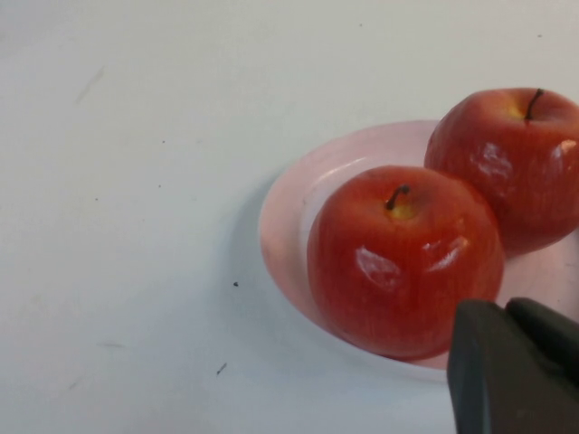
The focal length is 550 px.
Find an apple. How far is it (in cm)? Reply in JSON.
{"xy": [404, 240], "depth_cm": 20.1}
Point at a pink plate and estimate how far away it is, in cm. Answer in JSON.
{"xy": [544, 276], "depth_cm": 27.4}
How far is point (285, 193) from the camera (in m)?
0.32
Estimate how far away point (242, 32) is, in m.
0.53
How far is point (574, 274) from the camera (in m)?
0.27
